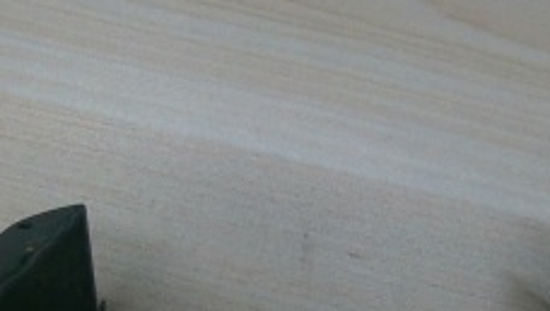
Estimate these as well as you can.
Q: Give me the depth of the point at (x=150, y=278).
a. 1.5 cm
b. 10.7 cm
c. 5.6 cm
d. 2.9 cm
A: b
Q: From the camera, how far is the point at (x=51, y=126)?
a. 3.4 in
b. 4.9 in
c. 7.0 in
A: b
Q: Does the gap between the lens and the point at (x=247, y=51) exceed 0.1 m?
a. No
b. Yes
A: b
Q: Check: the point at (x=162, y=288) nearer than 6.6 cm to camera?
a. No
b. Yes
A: a
